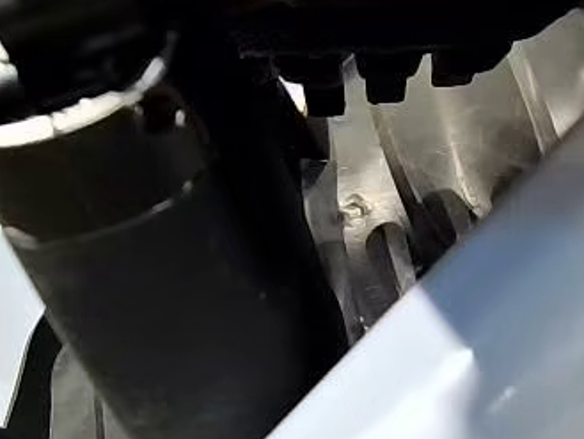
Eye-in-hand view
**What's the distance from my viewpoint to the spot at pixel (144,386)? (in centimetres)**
7.1 cm

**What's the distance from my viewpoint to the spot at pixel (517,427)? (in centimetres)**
5.3 cm

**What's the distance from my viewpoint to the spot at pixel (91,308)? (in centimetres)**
6.4 cm

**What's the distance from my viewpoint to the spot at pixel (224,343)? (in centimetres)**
6.9 cm

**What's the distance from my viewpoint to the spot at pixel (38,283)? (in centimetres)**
6.6 cm

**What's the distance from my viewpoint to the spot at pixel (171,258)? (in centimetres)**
6.2 cm

